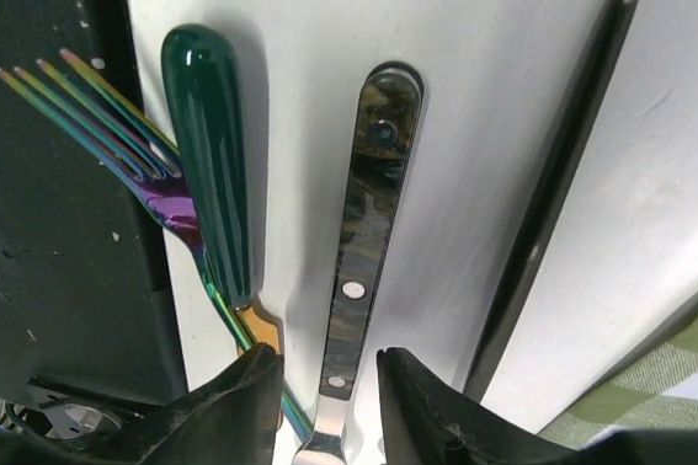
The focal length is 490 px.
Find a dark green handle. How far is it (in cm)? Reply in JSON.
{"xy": [198, 58], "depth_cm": 8.8}
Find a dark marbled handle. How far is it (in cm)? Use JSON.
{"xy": [390, 99], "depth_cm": 9.2}
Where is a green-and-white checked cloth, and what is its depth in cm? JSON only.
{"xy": [677, 386], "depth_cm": 13.9}
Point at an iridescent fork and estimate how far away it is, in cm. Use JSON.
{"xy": [149, 171], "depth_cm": 12.2}
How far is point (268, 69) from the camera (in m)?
0.10
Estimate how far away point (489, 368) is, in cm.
14.5
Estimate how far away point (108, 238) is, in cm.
15.3
